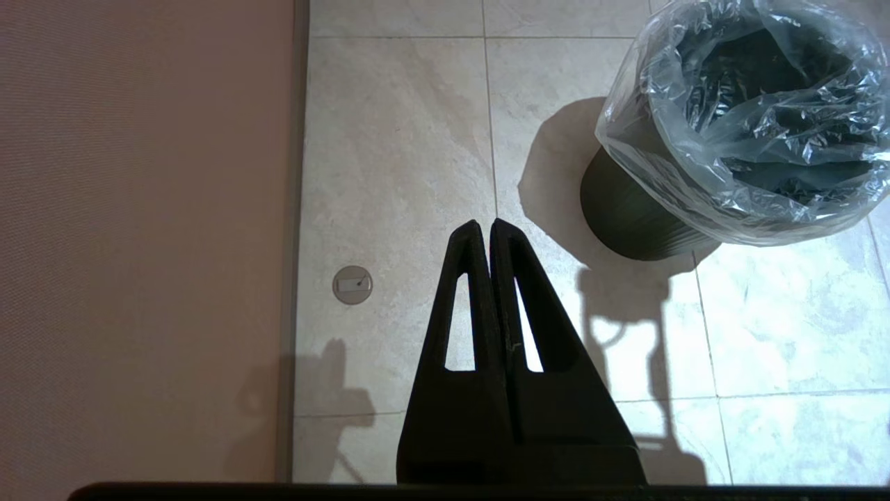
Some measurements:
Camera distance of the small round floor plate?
Relative to the camera, the small round floor plate sits at a depth of 26.1 in.
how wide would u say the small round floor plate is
The small round floor plate has a width of 2.3 in.
